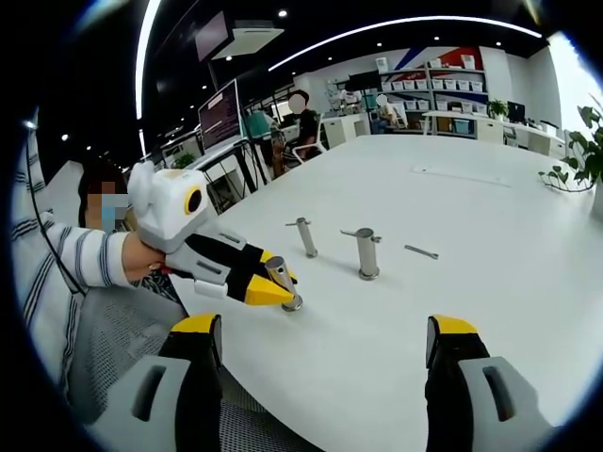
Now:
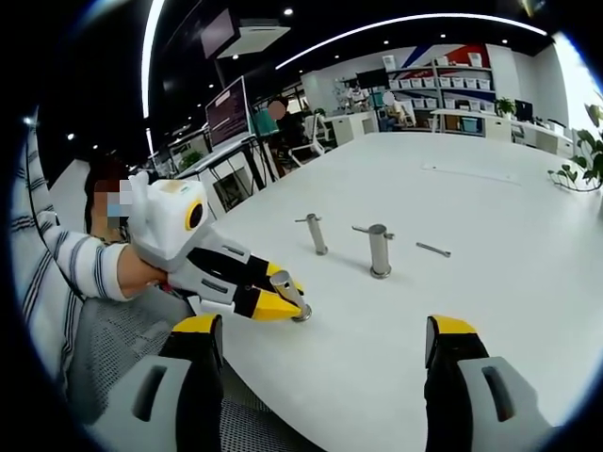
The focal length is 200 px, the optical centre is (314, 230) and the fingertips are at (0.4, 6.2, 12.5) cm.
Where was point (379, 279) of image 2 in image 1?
[367, 280]
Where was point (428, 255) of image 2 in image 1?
[416, 257]
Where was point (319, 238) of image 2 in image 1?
[309, 241]
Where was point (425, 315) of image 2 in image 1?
[426, 316]
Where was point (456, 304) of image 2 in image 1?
[445, 305]
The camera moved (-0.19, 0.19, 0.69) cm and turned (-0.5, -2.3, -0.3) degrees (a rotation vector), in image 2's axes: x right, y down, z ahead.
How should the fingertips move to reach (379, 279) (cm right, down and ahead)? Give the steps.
Match in image 1: (367, 280)
Lens distortion: small
With the camera's turn undone = (367, 280) rotated by (0.5, 2.3, 0.3) degrees = (375, 279)
Shift in x = 375 - 379 = -4 px, too small to triangulate
Depth by eye ~ 22.5 cm
Right of the camera ~ 7.8 cm
Down from the camera ~ 5.8 cm
From the fingertips = (right, down, depth) - fingertips = (7.8, 5.8, 22.5) - (0.4, 6.2, 12.5) = (7.4, -0.4, 10.0) cm
Would the fingertips close on that exact spot? no
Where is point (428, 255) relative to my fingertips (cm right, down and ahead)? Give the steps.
Match in image 1: (416, 257)
Lens distortion: too large to triangulate
Depth by eye ~ 22.9 cm
Right of the camera ~ 14.8 cm
Down from the camera ~ 3.3 cm
From the fingertips = (right, down, depth) - fingertips = (14.8, 3.3, 22.9) - (0.4, 6.2, 12.5) = (14.4, -2.9, 10.4) cm
Would the fingertips close on that exact spot? no
